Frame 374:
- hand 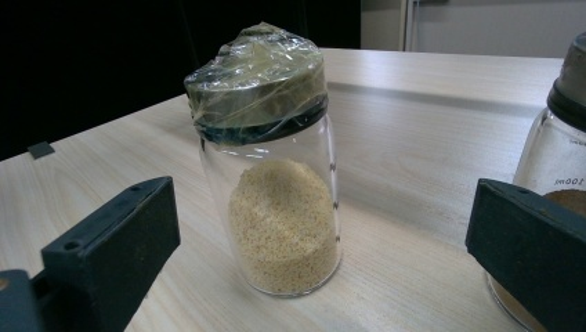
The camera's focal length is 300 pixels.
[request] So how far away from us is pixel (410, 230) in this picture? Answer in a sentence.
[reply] From the lens, pixel (410, 230) is about 18.0cm away.
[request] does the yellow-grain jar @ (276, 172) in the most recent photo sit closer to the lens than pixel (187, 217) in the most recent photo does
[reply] Yes
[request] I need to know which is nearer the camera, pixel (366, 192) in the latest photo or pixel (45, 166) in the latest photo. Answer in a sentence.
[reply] Of pixel (45, 166) in the latest photo and pixel (366, 192) in the latest photo, the one nearer the lens is pixel (366, 192) in the latest photo.
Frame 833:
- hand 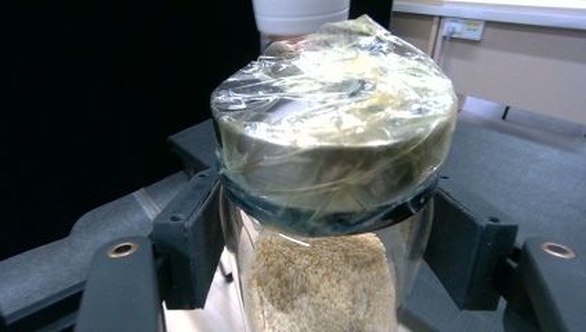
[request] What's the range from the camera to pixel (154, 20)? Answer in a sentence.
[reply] The distance between the lens and pixel (154, 20) is 101.9cm.
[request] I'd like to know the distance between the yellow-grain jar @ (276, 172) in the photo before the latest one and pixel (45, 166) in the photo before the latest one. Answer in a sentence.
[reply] In the real scene, the yellow-grain jar @ (276, 172) in the photo before the latest one and pixel (45, 166) in the photo before the latest one are separated by 33.0cm, point to point.
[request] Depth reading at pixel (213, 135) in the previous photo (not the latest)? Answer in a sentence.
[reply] The estimated depth of pixel (213, 135) in the previous photo (not the latest) from the camera is 10.9cm.
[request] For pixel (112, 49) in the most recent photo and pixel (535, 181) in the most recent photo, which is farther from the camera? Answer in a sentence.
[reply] Ranking pixel (112, 49) in the most recent photo and pixel (535, 181) in the most recent photo by depth, the farther comes out as pixel (112, 49) in the most recent photo.
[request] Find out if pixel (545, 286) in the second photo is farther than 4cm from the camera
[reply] Yes
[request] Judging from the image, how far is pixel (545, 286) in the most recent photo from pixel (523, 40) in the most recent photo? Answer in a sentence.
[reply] From pixel (545, 286) in the most recent photo to pixel (523, 40) in the most recent photo it is 159.8cm.
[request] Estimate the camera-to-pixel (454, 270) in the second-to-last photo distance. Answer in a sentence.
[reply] Pixel (454, 270) in the second-to-last photo has a depth from the camera of 15.4cm.
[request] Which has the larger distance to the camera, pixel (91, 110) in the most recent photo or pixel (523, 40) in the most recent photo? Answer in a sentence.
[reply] Looking at pixel (91, 110) in the most recent photo and pixel (523, 40) in the most recent photo, the one further back is pixel (523, 40) in the most recent photo.
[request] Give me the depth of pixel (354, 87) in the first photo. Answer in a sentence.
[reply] The distance between the lens and pixel (354, 87) in the first photo is 40.6cm.
